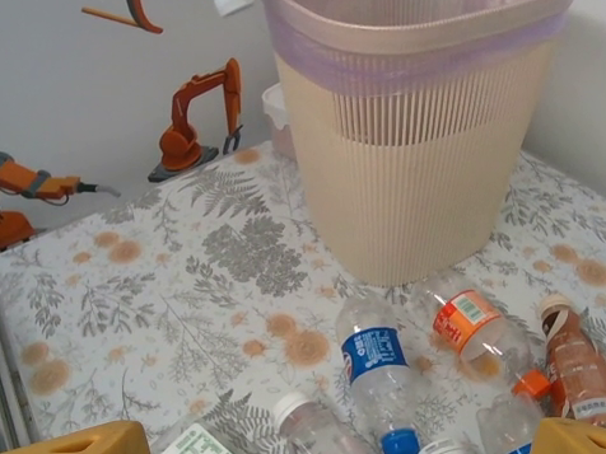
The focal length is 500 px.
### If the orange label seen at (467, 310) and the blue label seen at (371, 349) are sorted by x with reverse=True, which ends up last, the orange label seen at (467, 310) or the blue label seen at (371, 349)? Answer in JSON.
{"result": "the blue label"}

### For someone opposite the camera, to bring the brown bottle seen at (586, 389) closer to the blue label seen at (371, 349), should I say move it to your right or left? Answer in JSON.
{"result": "right"}

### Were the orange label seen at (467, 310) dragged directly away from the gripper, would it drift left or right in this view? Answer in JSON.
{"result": "right"}

